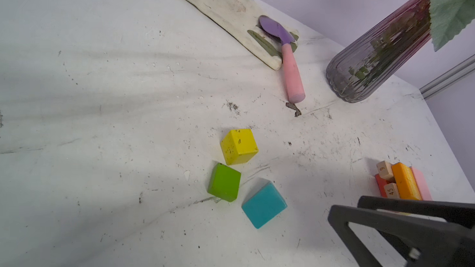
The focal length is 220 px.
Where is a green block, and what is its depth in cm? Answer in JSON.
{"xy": [223, 188], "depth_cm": 22.9}
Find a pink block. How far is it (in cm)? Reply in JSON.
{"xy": [420, 178], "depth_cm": 36.3}
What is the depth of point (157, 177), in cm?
21.9
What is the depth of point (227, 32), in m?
0.375
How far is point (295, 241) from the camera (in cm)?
25.7
